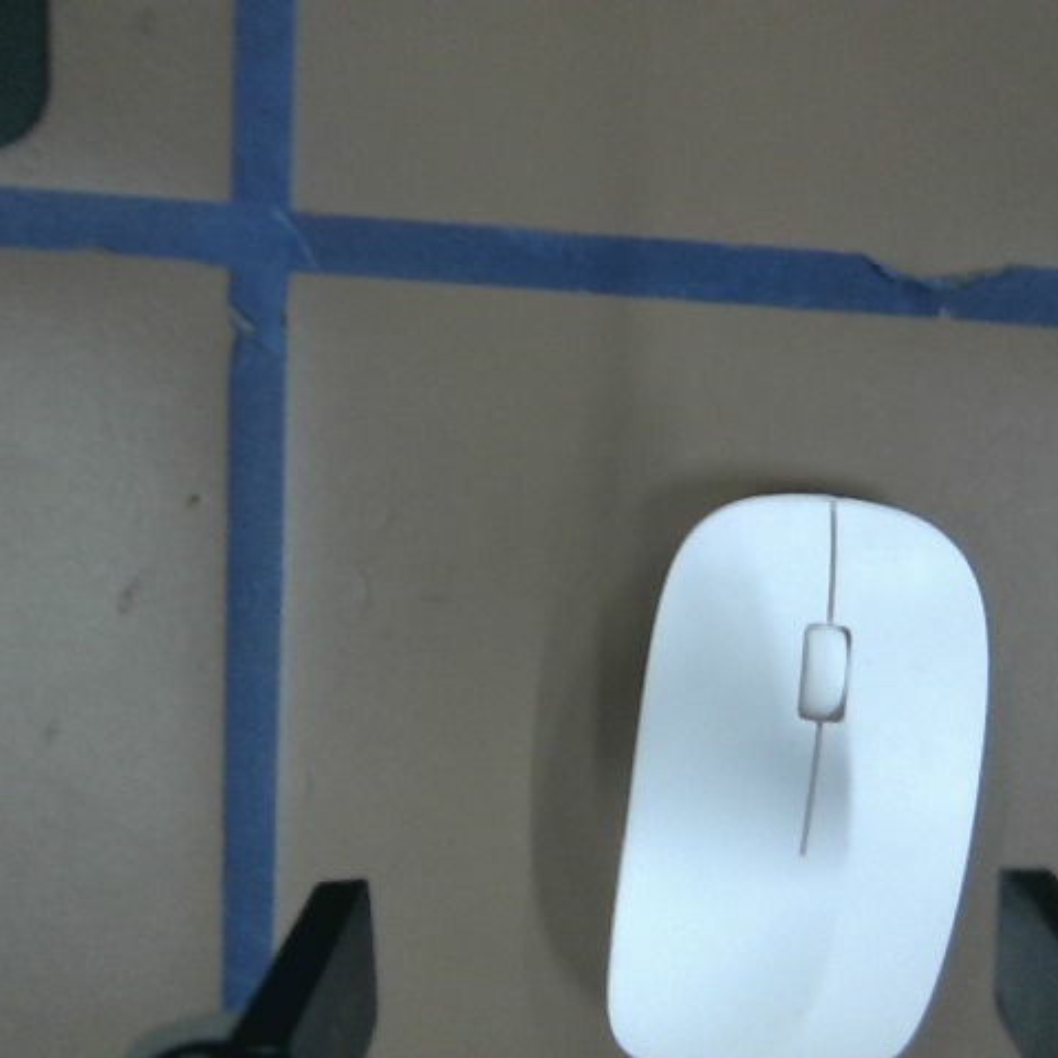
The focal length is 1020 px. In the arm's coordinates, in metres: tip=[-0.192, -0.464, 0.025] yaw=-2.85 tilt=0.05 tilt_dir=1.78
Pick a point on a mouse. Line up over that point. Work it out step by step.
Mouse: at (810, 772)
Going straight down, the gripper lands at: (672, 852)
Offset right in the picture ≈ 0.023 m
Offset up in the picture ≈ 0.015 m
Picture right, in the arm's axes = (cos(yaw), sin(yaw)) = (cos(-2.85), sin(-2.85)) = (-0.958, -0.287)
Picture up, in the arm's axes = (-sin(yaw), cos(yaw)) = (0.287, -0.958)
Move = offset right × picture right + offset up × picture up = 0.023 × (-0.958, -0.287) + 0.015 × (0.287, -0.958) = (-0.018, -0.021) m
Target = tip + move = (-0.192, -0.464) + (-0.018, -0.021) = (-0.210, -0.485) m
Distance to move = √((-0.018)² + (-0.021)²) = 0.028 m
Lined up before moving (within 0.02 m)? 0.028 ≥ 0.02, so no
